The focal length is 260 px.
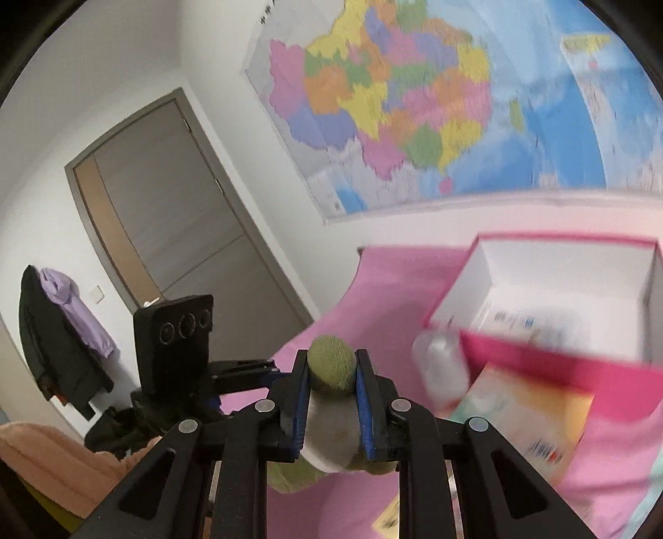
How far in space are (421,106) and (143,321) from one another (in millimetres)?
444

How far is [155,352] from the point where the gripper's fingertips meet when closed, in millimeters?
136

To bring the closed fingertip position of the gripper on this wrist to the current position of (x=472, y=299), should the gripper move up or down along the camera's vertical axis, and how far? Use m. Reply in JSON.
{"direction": "up", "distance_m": 0.025}

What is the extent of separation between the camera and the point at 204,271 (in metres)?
1.314

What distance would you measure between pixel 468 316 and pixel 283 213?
0.954 metres

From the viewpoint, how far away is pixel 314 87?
17.31 inches

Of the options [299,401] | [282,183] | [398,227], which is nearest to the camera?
[299,401]

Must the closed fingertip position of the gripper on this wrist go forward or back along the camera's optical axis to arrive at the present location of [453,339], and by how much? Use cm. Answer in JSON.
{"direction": "forward", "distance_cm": 6.7}

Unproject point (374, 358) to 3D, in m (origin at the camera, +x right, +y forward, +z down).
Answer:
(0.065, 0.390, 0.106)

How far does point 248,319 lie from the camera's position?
1.455 m

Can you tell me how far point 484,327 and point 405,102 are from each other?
1.203 ft

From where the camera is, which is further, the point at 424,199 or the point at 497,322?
the point at 424,199

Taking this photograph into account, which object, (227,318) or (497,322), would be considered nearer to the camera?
(497,322)

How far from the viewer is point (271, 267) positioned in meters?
1.482

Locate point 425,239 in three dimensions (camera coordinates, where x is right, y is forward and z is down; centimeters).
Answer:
(19.4, 50.6, -10.9)

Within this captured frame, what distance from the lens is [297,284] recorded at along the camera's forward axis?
5.132ft

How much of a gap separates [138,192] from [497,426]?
1.684 m

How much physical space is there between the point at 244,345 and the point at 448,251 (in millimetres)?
1332

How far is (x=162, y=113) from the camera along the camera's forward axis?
101.1cm

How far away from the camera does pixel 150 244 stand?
1.148 metres

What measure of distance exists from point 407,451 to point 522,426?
6.69 inches

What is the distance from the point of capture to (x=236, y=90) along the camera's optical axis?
700mm

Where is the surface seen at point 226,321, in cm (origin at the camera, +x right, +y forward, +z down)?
(-62.4, 140.0, 17.3)

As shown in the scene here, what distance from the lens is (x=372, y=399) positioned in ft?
0.243

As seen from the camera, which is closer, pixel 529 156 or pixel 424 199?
pixel 529 156

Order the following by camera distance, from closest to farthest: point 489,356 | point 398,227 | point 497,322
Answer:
point 489,356 < point 497,322 < point 398,227

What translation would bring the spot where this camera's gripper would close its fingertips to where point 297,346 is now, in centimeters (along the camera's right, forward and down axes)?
(-7.8, 40.0, 8.0)
